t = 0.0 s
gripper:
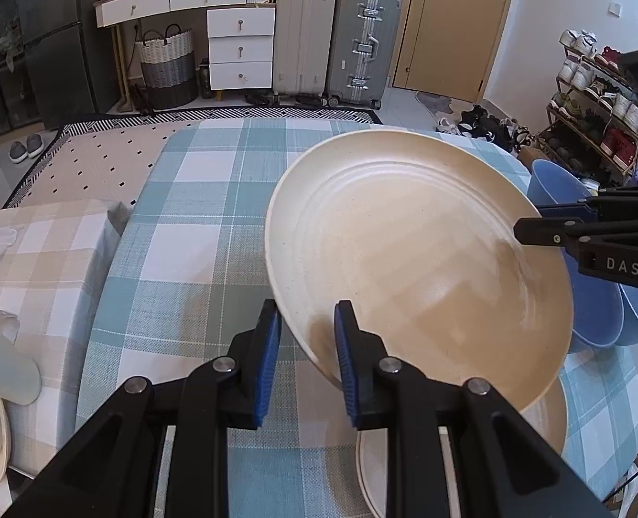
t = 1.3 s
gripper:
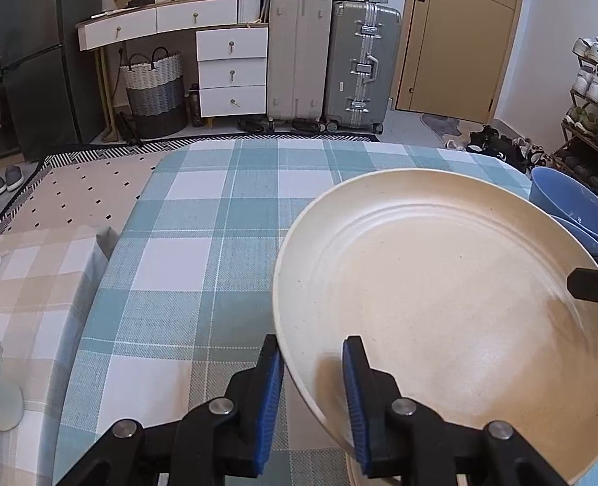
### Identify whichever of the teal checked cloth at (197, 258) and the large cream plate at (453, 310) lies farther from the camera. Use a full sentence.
Between the teal checked cloth at (197, 258) and the large cream plate at (453, 310), the greater distance from the camera belongs to the teal checked cloth.

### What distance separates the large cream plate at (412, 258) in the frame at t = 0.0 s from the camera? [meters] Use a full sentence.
The distance between the camera and the large cream plate at (412, 258) in the frame at t = 0.0 s comes out to 0.192 meters.

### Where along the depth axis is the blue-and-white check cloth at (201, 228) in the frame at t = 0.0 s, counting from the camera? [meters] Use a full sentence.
Along the camera's viewing axis, the blue-and-white check cloth at (201, 228) in the frame at t = 0.0 s is 0.349 meters out.

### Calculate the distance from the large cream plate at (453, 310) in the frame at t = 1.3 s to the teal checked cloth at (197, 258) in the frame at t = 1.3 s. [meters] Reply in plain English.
Straight-line distance, the large cream plate at (453, 310) in the frame at t = 1.3 s to the teal checked cloth at (197, 258) in the frame at t = 1.3 s: 0.298 meters.

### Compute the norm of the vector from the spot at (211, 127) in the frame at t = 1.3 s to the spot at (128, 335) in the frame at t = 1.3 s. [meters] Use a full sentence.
The spot at (128, 335) in the frame at t = 1.3 s lies at a distance from the spot at (211, 127) in the frame at t = 1.3 s of about 1.884 meters.

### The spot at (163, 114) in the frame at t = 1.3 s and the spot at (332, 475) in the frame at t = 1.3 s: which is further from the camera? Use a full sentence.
Between the spot at (163, 114) in the frame at t = 1.3 s and the spot at (332, 475) in the frame at t = 1.3 s, the object deeper in the scene is the spot at (163, 114) in the frame at t = 1.3 s.

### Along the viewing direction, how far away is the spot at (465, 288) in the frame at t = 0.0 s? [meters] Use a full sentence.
The distance from the camera to the spot at (465, 288) in the frame at t = 0.0 s is 0.187 meters.

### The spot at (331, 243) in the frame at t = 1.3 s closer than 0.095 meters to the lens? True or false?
false

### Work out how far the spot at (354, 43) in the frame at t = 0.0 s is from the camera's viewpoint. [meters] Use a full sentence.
The spot at (354, 43) in the frame at t = 0.0 s lies at roughly 1.400 meters from the camera.

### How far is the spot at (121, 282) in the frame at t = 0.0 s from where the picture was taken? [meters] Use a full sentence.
The estimated depth of the spot at (121, 282) in the frame at t = 0.0 s from the camera is 0.283 meters.

